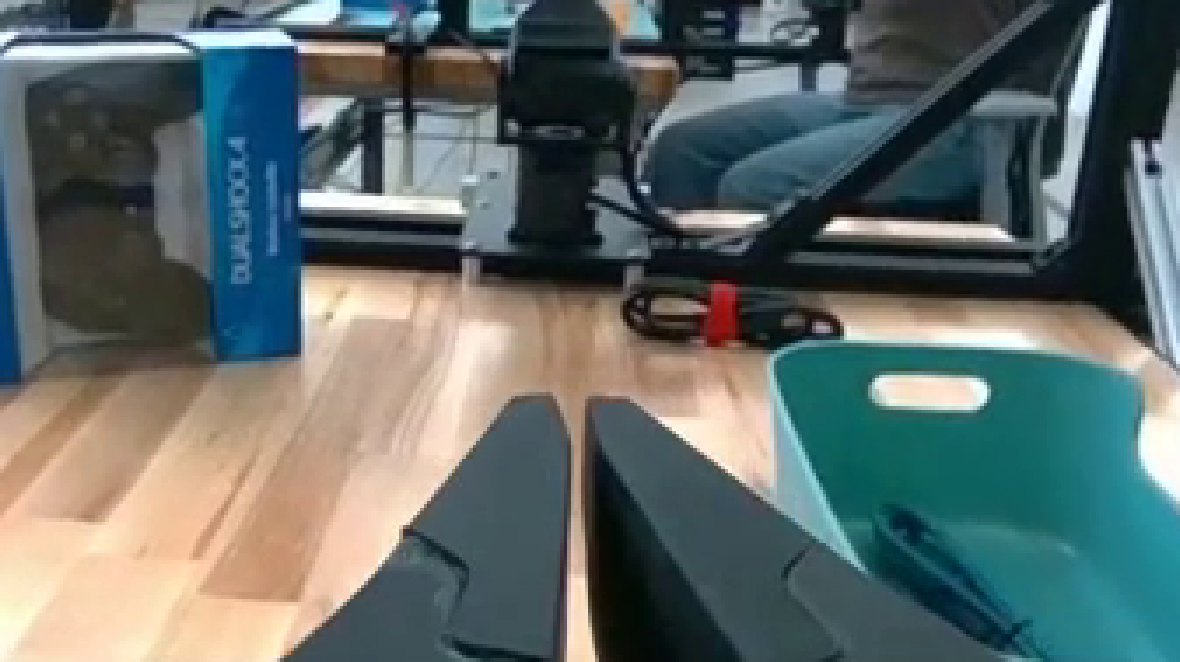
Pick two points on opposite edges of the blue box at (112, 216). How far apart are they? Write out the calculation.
Physical size ≈ 16.4 cm
Opposite edges: (97, 31), (124, 352)
Size in pixels = √((124 − 97)² + (352 − 31)²) = 322 px
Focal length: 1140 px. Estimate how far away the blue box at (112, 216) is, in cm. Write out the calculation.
Depth = focal length × physical size / size in pixels = 1140 × 16.4 / 322 = 58.1 cm
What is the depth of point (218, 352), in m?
0.596
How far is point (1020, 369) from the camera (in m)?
0.440
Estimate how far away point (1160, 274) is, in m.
0.667
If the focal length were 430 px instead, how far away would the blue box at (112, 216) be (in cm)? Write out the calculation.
Depth = focal length × physical size / size in pixels = 430 × 16.4 / 322 = 21.9 cm
